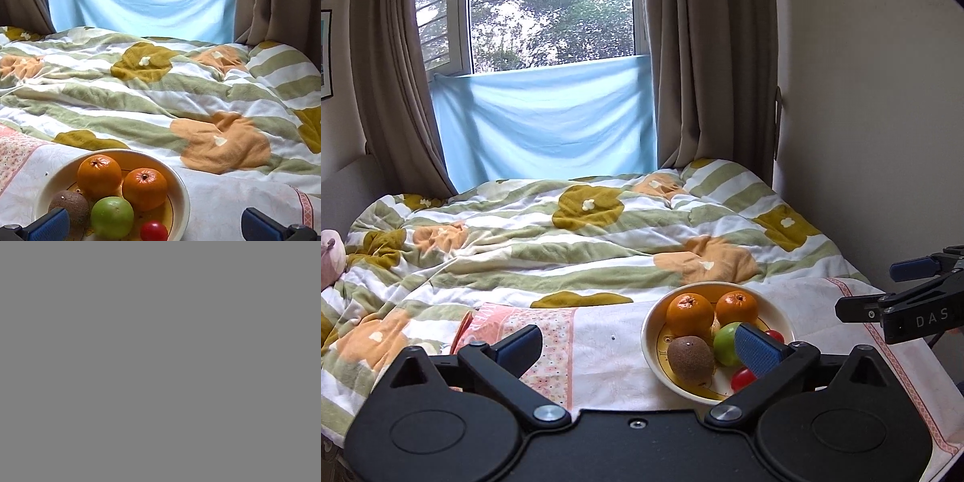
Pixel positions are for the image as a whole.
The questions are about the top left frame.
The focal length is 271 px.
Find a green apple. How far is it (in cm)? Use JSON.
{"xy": [112, 217], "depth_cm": 29.5}
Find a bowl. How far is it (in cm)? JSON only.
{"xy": [183, 213], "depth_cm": 31.7}
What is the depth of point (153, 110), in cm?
83.4
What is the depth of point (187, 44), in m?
1.22
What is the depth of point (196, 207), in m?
0.36
